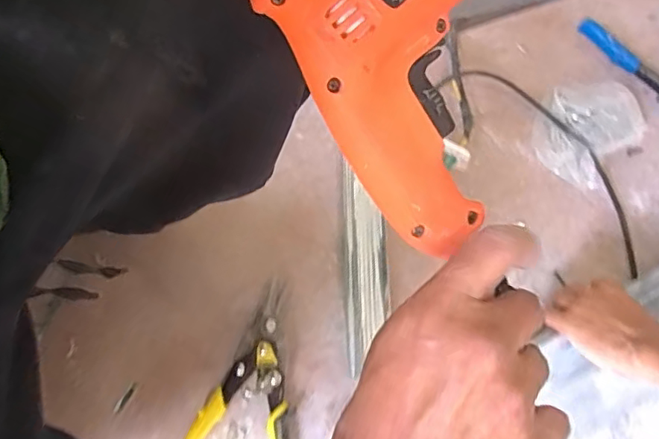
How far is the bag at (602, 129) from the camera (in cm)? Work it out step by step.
Edges: (547, 168), (628, 88)
Physical size ≈ 15.0 cm
Size in the image = √((628 − 547)² + (168 − 88)²) = 114 px
Focal length ≈ 570 px
Depth = focal length × physical size / size in the image = 570 × 15.0 / 114 = 75.0 cm
